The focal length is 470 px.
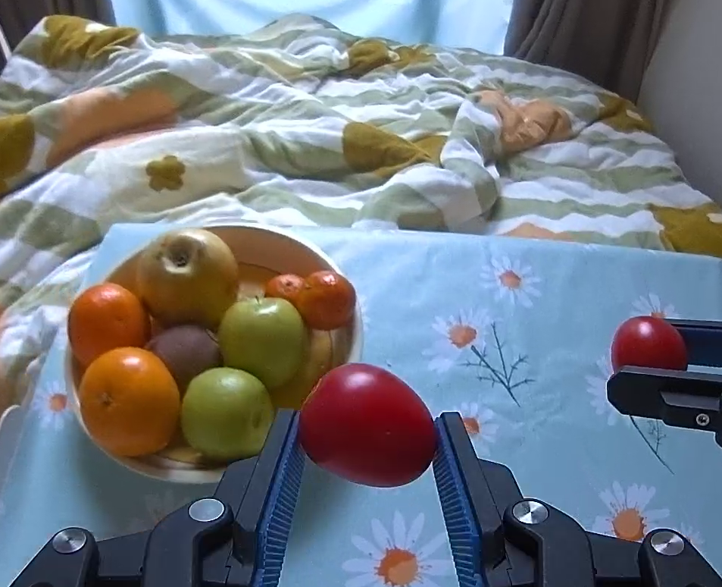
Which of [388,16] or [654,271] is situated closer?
[654,271]

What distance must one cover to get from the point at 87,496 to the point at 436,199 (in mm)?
529

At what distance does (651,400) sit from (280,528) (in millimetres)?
128

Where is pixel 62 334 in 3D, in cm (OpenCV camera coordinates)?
(-23.0, 3.0, 30.7)

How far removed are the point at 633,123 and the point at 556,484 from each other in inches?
41.10

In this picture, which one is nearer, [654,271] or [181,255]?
[181,255]

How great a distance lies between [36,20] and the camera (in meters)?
0.996

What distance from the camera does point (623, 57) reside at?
117.1 cm

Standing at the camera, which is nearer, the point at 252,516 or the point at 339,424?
the point at 252,516

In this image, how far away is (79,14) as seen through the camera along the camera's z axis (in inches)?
41.44

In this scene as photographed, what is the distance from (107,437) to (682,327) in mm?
271

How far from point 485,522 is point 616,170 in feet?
3.102

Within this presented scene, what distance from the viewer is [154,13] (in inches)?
48.97

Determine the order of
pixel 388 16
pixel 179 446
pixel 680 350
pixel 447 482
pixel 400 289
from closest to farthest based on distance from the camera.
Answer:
pixel 447 482
pixel 680 350
pixel 179 446
pixel 400 289
pixel 388 16

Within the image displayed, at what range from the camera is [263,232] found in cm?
34.4

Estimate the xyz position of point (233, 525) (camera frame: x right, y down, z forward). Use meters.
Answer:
(-0.023, 0.042, 0.075)

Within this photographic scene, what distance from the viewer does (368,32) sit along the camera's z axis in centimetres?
135.2

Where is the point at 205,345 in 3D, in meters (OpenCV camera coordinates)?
(-0.094, 0.031, 0.272)

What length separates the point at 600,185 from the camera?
79.9cm

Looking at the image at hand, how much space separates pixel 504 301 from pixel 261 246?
193 mm

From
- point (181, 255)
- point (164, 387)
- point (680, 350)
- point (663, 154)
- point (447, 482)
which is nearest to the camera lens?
point (447, 482)

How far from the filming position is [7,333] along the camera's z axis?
1.688 feet

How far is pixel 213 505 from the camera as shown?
0.253ft
